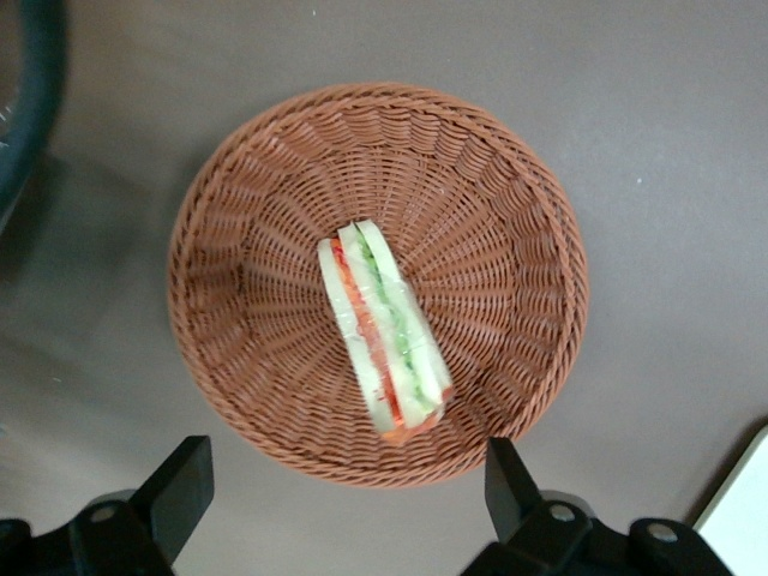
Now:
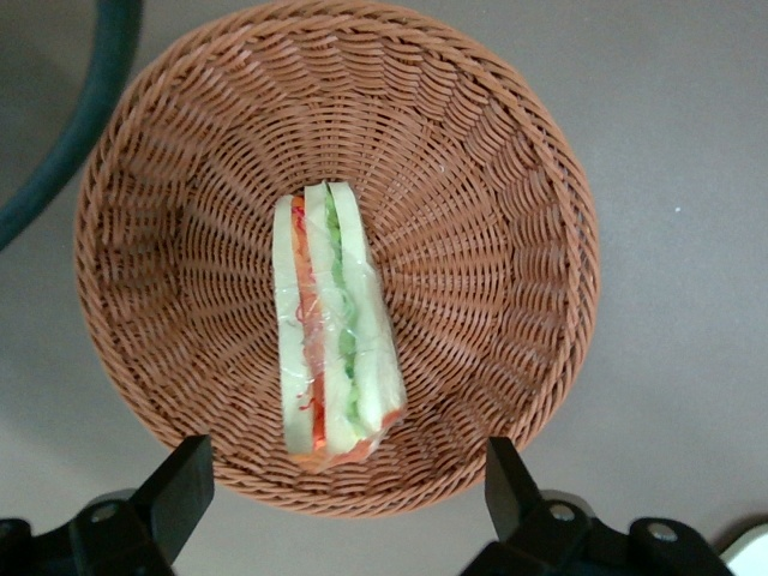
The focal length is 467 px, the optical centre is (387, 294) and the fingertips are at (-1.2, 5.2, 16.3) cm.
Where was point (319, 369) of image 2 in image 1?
[385, 368]
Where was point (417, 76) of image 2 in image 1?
[408, 127]
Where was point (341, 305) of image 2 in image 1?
[390, 317]
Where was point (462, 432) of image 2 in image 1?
[503, 397]
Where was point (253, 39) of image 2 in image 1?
[280, 129]
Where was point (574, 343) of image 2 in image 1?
[575, 308]
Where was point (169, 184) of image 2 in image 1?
[229, 249]
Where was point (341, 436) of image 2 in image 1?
[413, 413]
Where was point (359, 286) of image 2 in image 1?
[400, 299]
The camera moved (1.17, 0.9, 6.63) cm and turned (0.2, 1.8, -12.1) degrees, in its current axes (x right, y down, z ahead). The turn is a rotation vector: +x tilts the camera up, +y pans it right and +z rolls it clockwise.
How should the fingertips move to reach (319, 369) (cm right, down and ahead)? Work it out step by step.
In image 1: (385, 368)
Lens distortion: small
Corrected for the turn = (385, 368) rotated by (-0.2, -1.8, 12.1) degrees = (355, 366)
Parallax in x = 355 − 319 = 36 px
Pixels from centre = 355 − 387 = -32 px
Depth = (focal length × move right − pixels from centre × move ahead) ÷ parallax = (467 × 1.17 − (-32) × 6.63) ÷ 36 = (546.39 − (-212.16)) ÷ 36 = 758.55 ÷ 36 = 21.1 cm
Right of the camera = (x − centre x) × depth ÷ focal length = (319 − 387) × 21.1 ÷ 467 = -3.1 cm
Down from the camera = (y − centre y) × depth ÷ focal length = (369 − 294) × 21.1 ÷ 467 = 3.4 cm
From the fingertips = (right, down, depth) − fingertips = (-3.1, 3.4, 21.1) − (-1.2, 5.2, 16.3) = (-1.9, -1.8, 4.8) cm
Is that point where the fingertips would close? no
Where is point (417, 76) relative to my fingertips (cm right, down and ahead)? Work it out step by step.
In image 1: (408, 127)
Lens distortion: small
Corrected for the turn = (408, 127) rotated by (-0.2, -1.8, 12.1) degrees = (428, 136)
Parallax in y = 136 − 76 = 60 px
Pixels from centre = 136 − 294 = -158 px
Depth = (focal length × move down − pixels from centre × move ahead) ÷ parallax = (467 × 0.9 − (-158) × 6.63) ÷ 60 = (420.3 − (-1047.54)) ÷ 60 = 1467.84 ÷ 60 = 24.5 cm
Right of the camera = (x − centre x) × depth ÷ focal length = (417 − 387) × 24.5 ÷ 467 = 1.6 cm
Down from the camera = (y − centre y) × depth ÷ focal length = (76 − 294) × 24.5 ÷ 467 = -11.4 cm
From the fingertips = (right, down, depth) − fingertips = (1.6, -11.4, 24.5) − (-1.2, 5.2, 16.3) = (2.8, -16.6, 8.2) cm
Is that point where the fingertips would close? no
